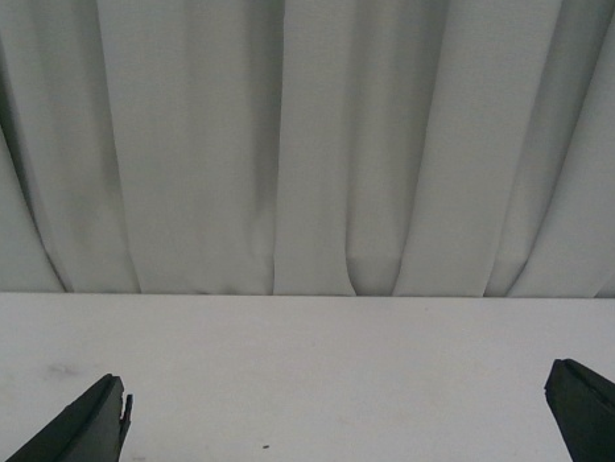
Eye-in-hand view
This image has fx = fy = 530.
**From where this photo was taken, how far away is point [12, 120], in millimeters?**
Around 456 millimeters.

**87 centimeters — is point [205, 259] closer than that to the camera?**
yes

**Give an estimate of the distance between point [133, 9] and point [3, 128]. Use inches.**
~7.0 inches

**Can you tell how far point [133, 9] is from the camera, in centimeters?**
Approximately 39.0 centimeters.

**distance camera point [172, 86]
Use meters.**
Depth: 0.424 meters.

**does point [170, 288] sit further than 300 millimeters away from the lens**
yes

